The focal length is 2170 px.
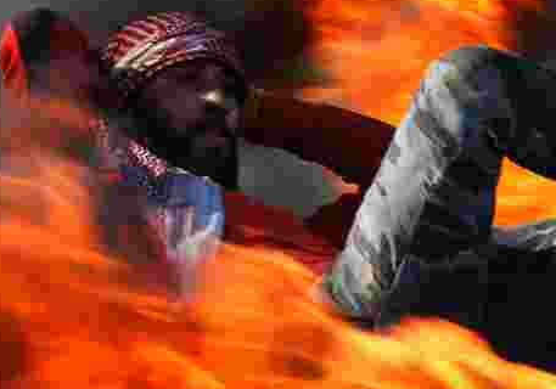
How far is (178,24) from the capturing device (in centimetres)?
430

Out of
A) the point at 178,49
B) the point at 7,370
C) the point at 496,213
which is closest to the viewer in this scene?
the point at 7,370

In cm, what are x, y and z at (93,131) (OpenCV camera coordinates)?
(-34, -12, 406)

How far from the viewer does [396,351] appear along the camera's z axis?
138 inches

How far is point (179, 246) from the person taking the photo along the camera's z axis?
12.9 feet

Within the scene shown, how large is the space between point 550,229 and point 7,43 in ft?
3.59

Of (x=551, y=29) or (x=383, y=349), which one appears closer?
(x=383, y=349)

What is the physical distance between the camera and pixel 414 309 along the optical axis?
12.1 feet

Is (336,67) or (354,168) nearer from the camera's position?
(354,168)

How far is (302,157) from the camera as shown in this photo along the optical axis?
4564 millimetres

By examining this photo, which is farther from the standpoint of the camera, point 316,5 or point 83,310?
point 316,5

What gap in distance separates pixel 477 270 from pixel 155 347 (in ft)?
2.07

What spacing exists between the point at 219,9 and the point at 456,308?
1.86m

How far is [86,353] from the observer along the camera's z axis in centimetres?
342

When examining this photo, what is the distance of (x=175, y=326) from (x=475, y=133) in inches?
23.0

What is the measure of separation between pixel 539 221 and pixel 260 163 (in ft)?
5.00

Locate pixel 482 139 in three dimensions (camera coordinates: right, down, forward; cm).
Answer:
(34, -9, 356)

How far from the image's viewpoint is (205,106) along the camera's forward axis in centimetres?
427

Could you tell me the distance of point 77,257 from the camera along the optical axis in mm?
3541

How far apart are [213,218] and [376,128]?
2.11 ft

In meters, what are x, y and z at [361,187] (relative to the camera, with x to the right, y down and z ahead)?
(0.17, -0.01, 4.50)

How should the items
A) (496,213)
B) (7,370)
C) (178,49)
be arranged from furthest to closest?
1. (496,213)
2. (178,49)
3. (7,370)

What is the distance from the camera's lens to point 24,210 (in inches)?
141
